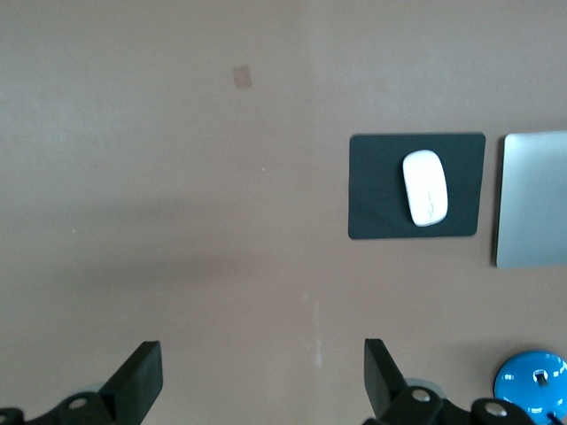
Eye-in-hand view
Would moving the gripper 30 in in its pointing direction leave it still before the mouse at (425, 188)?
No
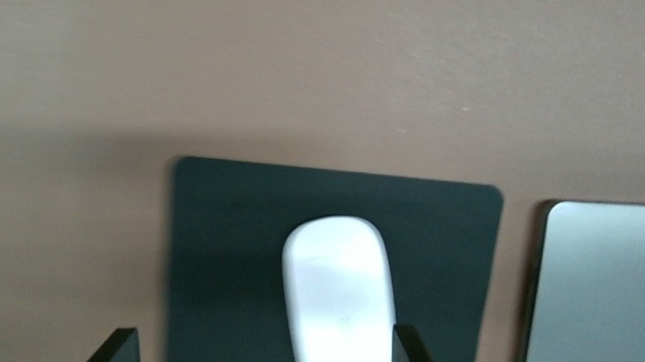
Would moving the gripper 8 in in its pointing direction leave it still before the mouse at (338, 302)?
No
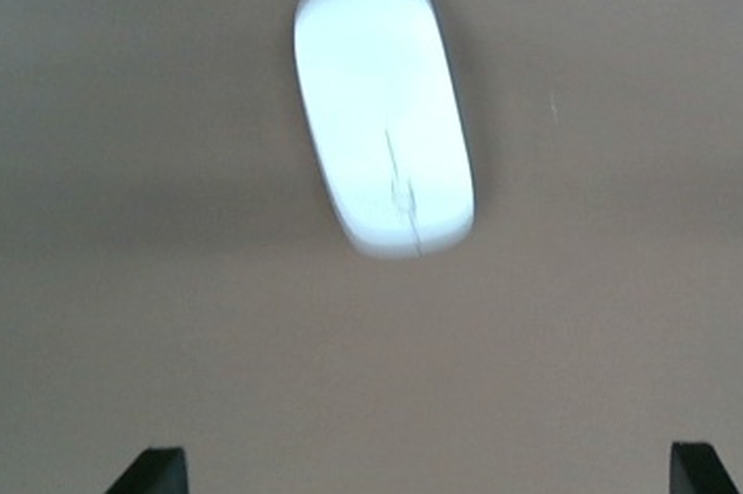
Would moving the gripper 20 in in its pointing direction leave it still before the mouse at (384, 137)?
No
